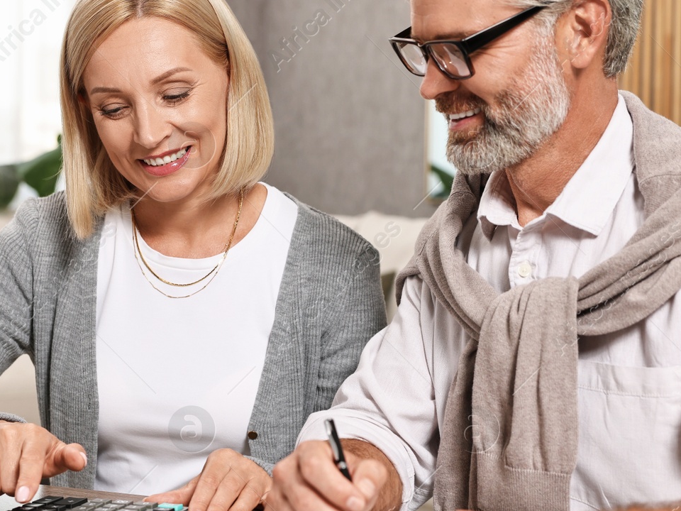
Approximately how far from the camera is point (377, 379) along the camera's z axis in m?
1.35

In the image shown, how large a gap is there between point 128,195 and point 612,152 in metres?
0.83

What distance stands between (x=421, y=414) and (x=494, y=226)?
0.29 meters

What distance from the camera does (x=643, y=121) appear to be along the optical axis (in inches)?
49.9

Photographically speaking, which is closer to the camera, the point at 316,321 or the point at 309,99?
the point at 316,321

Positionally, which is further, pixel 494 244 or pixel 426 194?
pixel 426 194

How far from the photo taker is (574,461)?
1117 millimetres

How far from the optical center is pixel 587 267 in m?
1.24

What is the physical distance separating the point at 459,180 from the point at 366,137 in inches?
117

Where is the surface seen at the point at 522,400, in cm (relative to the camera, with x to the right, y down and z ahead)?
(22, 17, 113)

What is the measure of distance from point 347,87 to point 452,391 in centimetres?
328

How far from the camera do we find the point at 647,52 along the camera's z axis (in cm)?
373

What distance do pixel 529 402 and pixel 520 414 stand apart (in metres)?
0.02

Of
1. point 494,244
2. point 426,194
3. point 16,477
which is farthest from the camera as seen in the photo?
point 426,194

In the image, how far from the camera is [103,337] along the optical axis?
155 cm

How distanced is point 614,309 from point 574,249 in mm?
170

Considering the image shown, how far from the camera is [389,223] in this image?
333cm

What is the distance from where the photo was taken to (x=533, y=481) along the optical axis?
1136 millimetres

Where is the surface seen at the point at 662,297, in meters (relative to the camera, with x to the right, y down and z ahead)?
(0.36, 0.05, 1.07)

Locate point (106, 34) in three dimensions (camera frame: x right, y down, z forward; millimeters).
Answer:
(-361, -341, 1488)

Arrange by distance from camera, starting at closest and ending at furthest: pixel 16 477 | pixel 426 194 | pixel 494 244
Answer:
pixel 16 477 → pixel 494 244 → pixel 426 194

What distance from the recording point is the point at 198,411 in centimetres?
150

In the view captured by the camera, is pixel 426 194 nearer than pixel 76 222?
No
